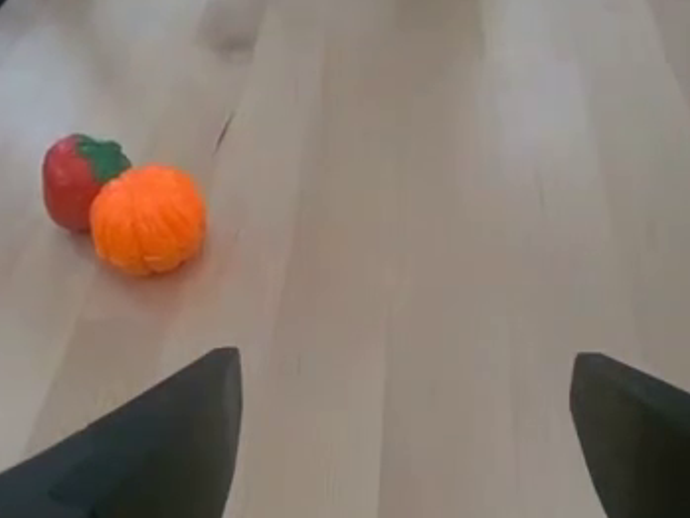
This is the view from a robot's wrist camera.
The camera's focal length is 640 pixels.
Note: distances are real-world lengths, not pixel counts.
**Question:** Judging from the image, how far is pixel (339, 368) from pixel (263, 72)?
**Answer:** 22.5 cm

**Question:** depth of pixel (263, 72)
**Answer:** 40.6 cm

**Question:** Report the depth value at pixel (370, 315).
**Answer:** 26.9 cm

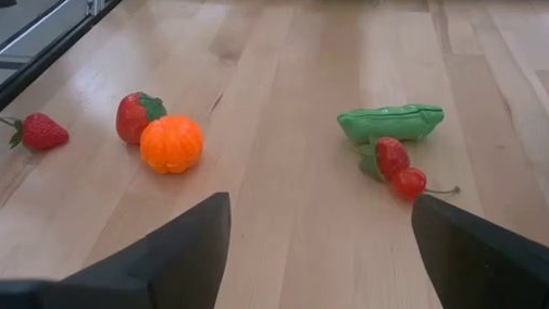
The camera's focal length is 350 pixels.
**Question:** Judging from the image, how far is pixel (331, 282) from pixel (137, 140)?
**Answer:** 20.9 cm

**Question:** depth of pixel (137, 140)
**Answer:** 32.3 cm

**Question:** Report the depth value at pixel (460, 281).
**Answer:** 8.2 cm

